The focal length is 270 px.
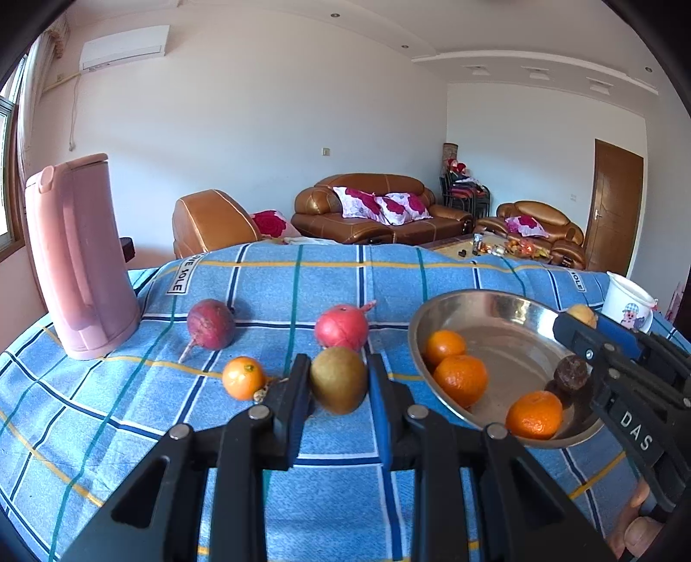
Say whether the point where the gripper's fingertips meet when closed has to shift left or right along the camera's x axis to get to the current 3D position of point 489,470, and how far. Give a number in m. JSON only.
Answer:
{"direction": "right", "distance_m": 0.042}

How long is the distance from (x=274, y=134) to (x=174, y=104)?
3.400 feet

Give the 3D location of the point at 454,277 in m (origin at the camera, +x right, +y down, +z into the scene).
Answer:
(0.148, -0.023, 0.314)

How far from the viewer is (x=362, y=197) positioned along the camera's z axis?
236.0 centimetres

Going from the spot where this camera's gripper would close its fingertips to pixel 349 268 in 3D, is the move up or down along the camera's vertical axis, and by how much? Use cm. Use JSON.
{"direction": "up", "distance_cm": 6.8}

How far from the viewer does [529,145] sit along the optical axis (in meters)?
2.71

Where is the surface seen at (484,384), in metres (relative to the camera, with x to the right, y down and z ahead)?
(0.116, 0.070, 0.178)

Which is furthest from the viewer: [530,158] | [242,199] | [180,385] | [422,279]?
[530,158]

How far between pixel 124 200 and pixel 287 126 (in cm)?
167.5

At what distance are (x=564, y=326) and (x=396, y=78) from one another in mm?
4035

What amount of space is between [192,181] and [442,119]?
4000mm

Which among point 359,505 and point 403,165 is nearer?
point 359,505

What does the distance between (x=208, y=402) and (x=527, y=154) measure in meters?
4.52

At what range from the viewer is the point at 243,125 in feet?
6.36

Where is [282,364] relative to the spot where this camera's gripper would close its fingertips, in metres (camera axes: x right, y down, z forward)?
(-0.052, 0.030, 0.110)

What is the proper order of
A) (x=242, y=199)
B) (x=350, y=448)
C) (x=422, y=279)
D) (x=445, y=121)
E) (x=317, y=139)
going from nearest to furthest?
1. (x=350, y=448)
2. (x=422, y=279)
3. (x=242, y=199)
4. (x=317, y=139)
5. (x=445, y=121)

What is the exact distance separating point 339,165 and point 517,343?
2.91 meters

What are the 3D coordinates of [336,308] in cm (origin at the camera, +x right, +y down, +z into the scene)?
(-0.1, 1.2, 25.0)

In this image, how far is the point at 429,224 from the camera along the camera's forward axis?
8.709 feet

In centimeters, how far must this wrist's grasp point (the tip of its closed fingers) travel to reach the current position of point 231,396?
11.0

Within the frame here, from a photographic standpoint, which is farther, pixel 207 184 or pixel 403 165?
pixel 403 165

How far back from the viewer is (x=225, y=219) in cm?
111.5

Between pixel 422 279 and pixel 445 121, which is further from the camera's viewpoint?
pixel 445 121

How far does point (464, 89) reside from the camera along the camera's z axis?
10.170 ft

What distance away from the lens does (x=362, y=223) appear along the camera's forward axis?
2.14 metres

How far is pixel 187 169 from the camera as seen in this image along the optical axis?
180.6 cm

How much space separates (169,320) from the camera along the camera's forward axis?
0.921ft
